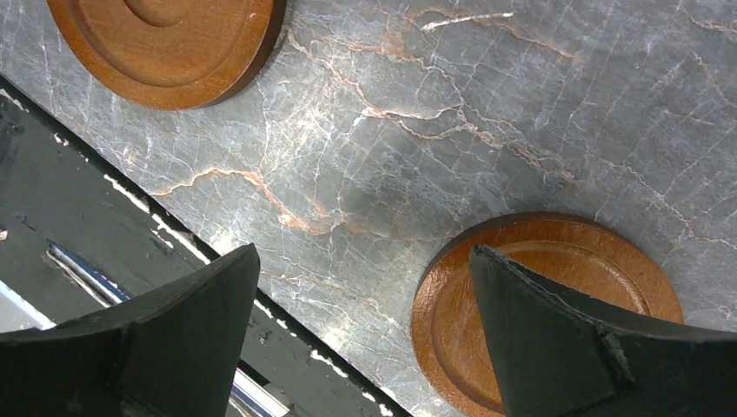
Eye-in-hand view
Query: the depth at the spot at [163, 71]?
Result: About 164 mm.
Query: the depth at the spot at [267, 170]?
Result: About 178 mm.
Query: the depth at the spot at [270, 245]?
Result: About 190 mm.
Query: the depth at the spot at [303, 66]?
Result: About 159 mm.
Query: the depth at the spot at [673, 101]?
Result: About 135 mm.
Query: the depth at the spot at [49, 325]?
Result: About 238 mm.
